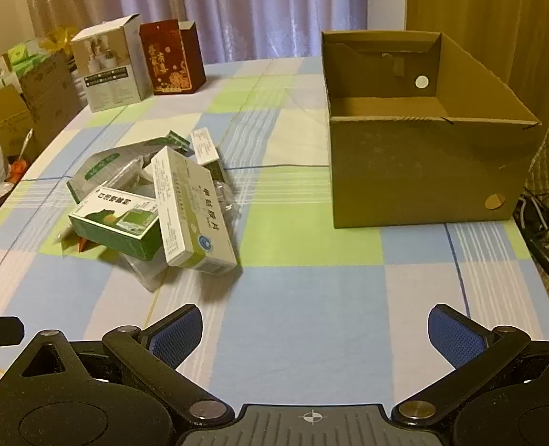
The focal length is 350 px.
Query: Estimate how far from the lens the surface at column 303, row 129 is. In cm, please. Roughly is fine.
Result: about 54 centimeters
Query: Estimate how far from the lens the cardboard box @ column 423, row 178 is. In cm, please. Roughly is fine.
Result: about 32 centimeters
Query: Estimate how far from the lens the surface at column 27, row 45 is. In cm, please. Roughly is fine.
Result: about 116 centimeters
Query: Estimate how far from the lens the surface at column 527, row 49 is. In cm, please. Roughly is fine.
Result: about 67 centimeters
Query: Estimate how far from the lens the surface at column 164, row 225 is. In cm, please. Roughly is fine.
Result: about 31 centimeters
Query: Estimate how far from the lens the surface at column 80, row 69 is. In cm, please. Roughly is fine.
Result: about 64 centimeters
